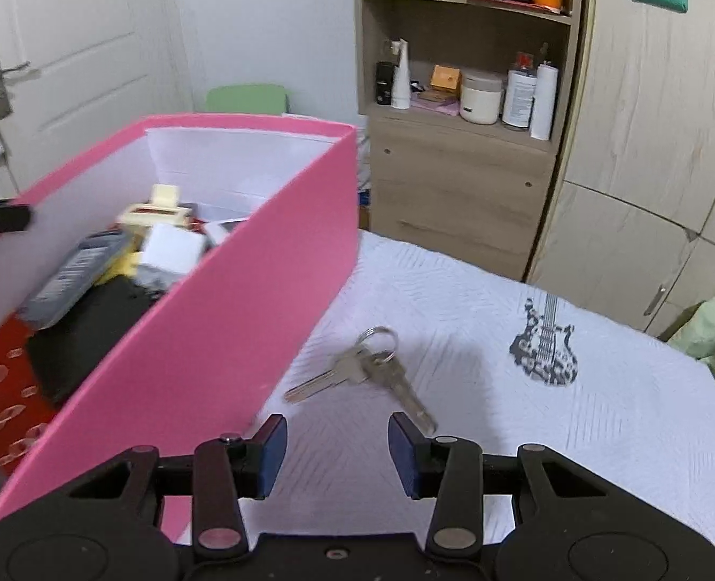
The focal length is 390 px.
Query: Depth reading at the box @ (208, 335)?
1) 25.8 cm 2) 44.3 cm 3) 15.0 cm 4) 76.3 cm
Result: 3
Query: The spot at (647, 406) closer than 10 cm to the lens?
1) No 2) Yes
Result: 1
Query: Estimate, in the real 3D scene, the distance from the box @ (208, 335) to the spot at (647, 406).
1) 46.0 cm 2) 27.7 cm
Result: 2
